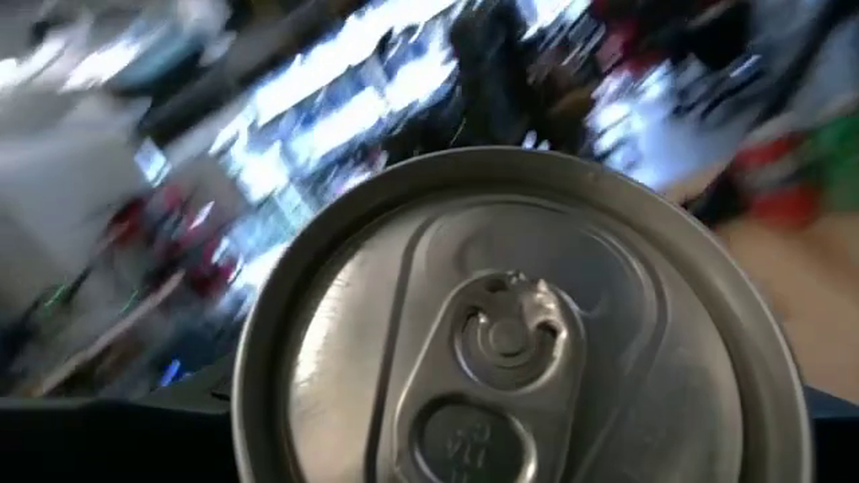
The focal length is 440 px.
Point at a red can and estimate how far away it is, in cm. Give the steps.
Pixel: (776, 183)
Edges: (761, 126), (789, 227)
Apparent span = √((789 − 761)² + (227 − 126)²) = 105 px
Actual span ≈ 13.0 cm
Depth = focal length × actual span / apparent span = 440 × 13.0 / 105 = 54.5 cm
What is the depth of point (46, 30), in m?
3.101
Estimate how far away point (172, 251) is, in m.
3.711
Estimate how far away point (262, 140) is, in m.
3.681
